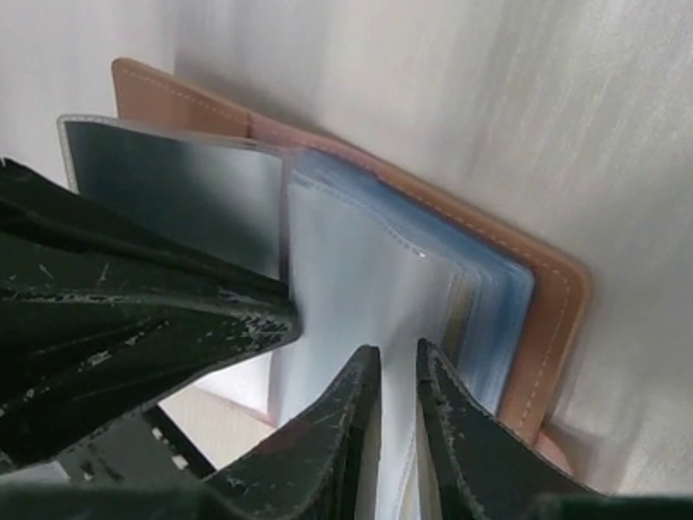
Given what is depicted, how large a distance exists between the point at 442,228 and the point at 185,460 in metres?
0.20

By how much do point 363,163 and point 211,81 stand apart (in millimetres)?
66

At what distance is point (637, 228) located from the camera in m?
0.12

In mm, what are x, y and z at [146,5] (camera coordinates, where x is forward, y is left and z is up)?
(219, 63, 80)

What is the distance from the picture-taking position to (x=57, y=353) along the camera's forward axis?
0.567 feet

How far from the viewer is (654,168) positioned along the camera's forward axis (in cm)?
11.4

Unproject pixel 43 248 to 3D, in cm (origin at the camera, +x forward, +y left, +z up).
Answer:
(15.6, 6.7, 0.2)

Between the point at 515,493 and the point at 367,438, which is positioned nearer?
the point at 515,493

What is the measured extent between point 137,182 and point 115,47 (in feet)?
0.25

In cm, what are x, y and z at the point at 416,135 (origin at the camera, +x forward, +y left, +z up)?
(15.2, -1.6, 2.8)

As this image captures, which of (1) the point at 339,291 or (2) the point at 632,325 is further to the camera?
(1) the point at 339,291

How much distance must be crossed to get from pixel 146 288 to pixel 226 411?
0.356 ft

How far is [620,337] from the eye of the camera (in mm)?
128

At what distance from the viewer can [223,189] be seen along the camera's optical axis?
0.609 ft

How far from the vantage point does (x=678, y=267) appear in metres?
0.12

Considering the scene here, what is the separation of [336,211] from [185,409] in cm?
16.0

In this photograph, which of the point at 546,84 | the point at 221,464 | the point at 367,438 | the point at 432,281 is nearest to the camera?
the point at 367,438

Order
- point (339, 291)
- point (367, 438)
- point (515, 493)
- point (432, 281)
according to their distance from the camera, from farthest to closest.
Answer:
point (339, 291), point (432, 281), point (367, 438), point (515, 493)

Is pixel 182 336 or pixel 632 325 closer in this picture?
pixel 632 325

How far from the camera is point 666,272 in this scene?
0.12 meters

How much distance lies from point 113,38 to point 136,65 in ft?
0.10

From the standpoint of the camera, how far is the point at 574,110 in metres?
0.12

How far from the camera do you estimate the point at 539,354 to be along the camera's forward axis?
14.0 cm
